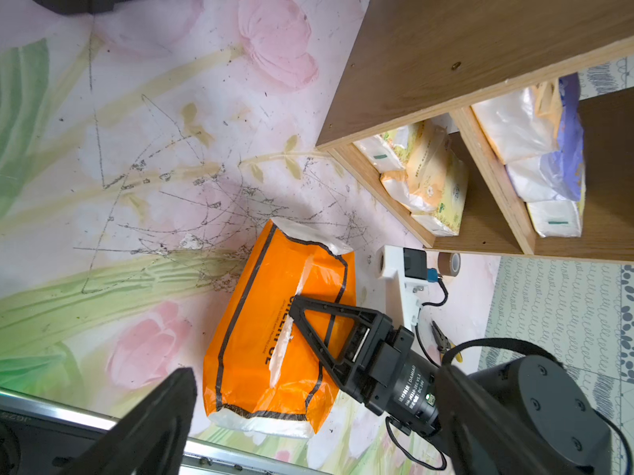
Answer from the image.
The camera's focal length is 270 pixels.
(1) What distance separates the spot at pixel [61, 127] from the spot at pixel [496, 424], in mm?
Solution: I get 284 millimetres.
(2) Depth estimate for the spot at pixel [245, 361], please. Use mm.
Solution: I'd say 209 millimetres.
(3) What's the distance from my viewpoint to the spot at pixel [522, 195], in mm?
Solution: It's roughly 327 millimetres from the lens.
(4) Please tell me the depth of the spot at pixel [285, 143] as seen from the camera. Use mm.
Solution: About 313 millimetres.
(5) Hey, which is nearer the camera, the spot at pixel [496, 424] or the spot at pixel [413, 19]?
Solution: Going with the spot at pixel [496, 424].
